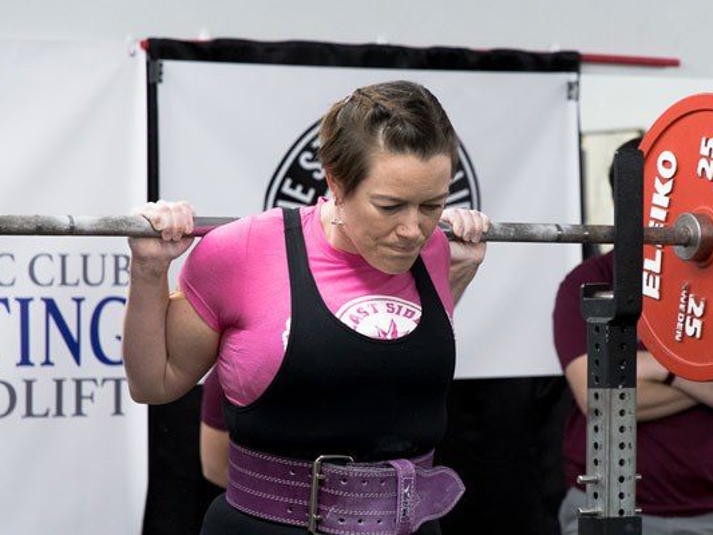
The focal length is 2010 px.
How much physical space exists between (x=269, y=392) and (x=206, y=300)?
20 centimetres

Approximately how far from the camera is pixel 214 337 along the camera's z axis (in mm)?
3158

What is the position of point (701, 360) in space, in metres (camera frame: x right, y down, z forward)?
(0.63, 0.17, 3.65)

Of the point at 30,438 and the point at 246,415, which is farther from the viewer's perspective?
the point at 30,438

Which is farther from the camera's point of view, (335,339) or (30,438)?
(30,438)

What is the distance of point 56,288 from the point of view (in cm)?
484

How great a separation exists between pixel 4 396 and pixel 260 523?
5.90 ft

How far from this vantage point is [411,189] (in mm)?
2953

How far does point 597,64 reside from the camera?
215 inches

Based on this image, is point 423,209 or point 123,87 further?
point 123,87

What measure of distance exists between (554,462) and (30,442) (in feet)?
5.00

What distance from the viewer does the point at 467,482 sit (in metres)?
5.47

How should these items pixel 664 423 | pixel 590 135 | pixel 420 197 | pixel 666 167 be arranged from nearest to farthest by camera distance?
pixel 420 197, pixel 666 167, pixel 664 423, pixel 590 135

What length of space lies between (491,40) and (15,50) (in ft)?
4.27

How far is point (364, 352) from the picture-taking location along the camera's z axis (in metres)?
3.03

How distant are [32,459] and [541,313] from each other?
1436 mm

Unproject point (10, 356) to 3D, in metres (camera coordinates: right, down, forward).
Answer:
(-0.82, 0.21, 4.79)

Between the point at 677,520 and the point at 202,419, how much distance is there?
113 centimetres

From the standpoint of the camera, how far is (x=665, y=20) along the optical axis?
5514mm

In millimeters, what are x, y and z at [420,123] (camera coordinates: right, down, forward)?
(95, -214, 2989)

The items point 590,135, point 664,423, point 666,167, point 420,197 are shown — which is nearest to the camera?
point 420,197

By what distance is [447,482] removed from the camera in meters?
3.23

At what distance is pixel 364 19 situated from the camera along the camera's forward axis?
518 centimetres
